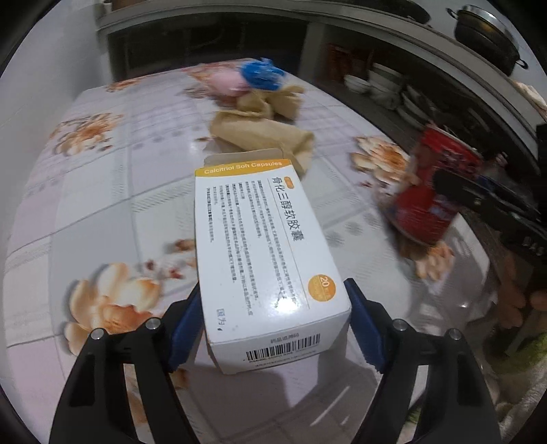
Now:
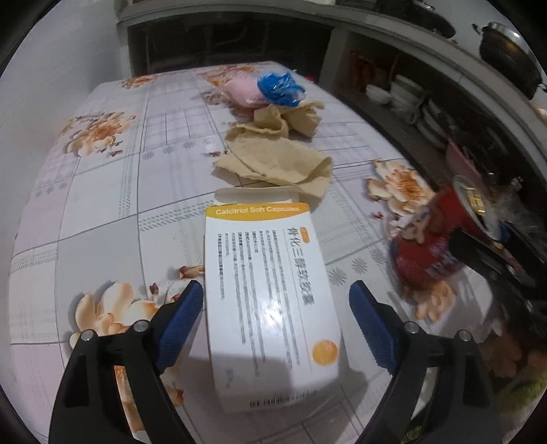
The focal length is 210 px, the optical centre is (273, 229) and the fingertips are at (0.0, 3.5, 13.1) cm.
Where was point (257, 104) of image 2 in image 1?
[240, 91]
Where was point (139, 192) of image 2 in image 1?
[131, 179]
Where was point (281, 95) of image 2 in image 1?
[264, 79]
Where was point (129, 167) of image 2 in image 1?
[119, 159]
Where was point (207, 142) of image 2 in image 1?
[195, 130]
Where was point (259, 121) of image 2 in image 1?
[242, 105]
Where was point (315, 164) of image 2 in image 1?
[298, 139]
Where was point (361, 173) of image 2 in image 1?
[345, 148]
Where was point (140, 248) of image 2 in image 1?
[134, 228]
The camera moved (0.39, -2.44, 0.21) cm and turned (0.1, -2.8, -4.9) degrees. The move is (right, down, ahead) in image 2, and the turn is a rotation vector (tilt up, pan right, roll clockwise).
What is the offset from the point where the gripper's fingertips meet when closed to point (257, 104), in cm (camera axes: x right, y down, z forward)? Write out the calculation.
Same point in image 1: (240, 91)
Lens distortion: too large to triangulate
Depth by eye ≈ 22.4 cm
Right of the camera ≈ -1.9 cm
Down from the camera ≈ -15.3 cm
Offset = (right, down, depth) - fingertips = (-1.9, -15.3, 22.4) - (0.0, 3.5, 13.1) = (-1.9, -18.8, 9.3) cm
Is that point where the fingertips would close? no
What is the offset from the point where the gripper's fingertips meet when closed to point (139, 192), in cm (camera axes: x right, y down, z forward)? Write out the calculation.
Same point in image 1: (131, 179)
Lens distortion: too large to triangulate
Depth by eye ≈ 17.0 cm
Right of the camera ≈ -12.8 cm
Down from the camera ≈ -3.5 cm
Offset = (right, down, depth) - fingertips = (-12.8, -3.5, 17.0) - (0.0, 3.5, 13.1) = (-12.8, -7.0, 3.9) cm
Is that point where the fingertips would close? no
